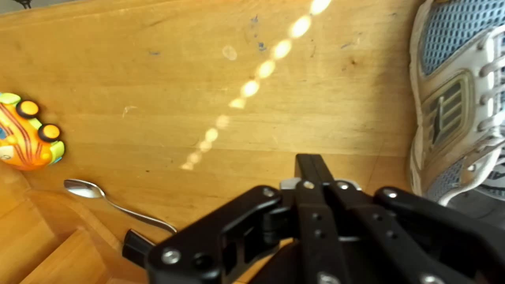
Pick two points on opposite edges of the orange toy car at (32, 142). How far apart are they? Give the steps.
Physical span ≈ 10.2 cm
Opposite edges: (32, 101), (32, 169)
Span in the image = 169 - 101 = 68 px
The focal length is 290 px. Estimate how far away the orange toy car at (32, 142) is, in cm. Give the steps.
Depth = focal length * physical span / span in the image = 290 * 10.2 / 68 = 43.5 cm
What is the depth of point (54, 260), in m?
0.507
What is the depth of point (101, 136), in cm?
43.5
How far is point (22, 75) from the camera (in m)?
0.419
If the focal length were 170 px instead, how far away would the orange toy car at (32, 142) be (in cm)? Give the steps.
Depth = focal length * physical span / span in the image = 170 * 10.2 / 68 = 25.5 cm
